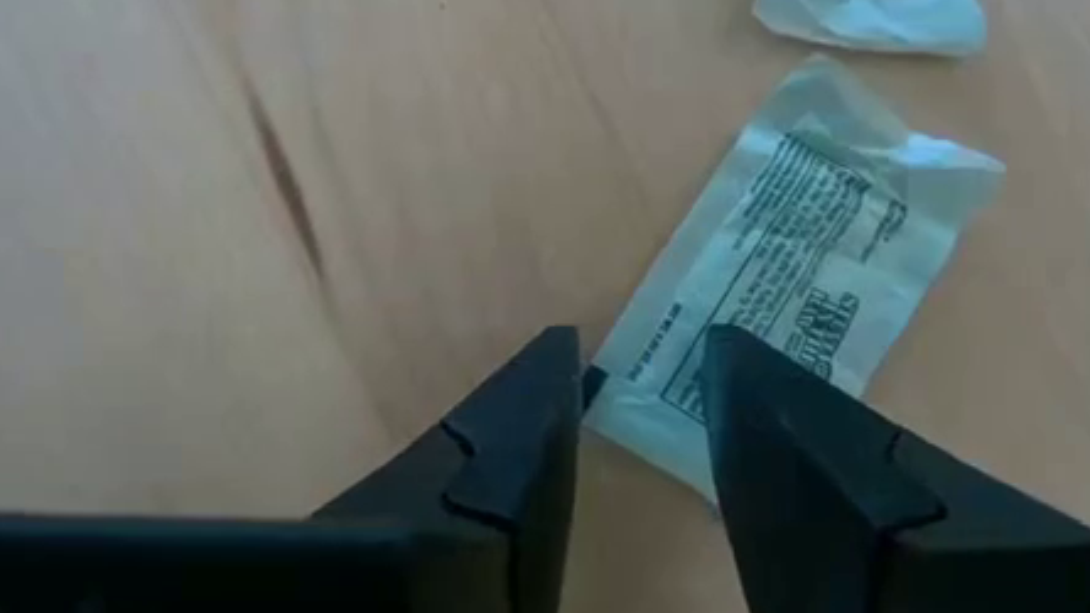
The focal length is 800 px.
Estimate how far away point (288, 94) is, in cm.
10.3
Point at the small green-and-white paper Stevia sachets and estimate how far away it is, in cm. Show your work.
Location: (794, 278)
Edges: (684, 223), (886, 354)
Apparent size = √((886 - 684)² + (354 - 223)²) = 241 px
Actual size ≈ 3.3 cm
Depth = focal length × actual size / apparent size = 800 × 3.3 / 241 = 11.0 cm
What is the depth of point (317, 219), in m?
0.103
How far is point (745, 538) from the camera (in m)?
0.085
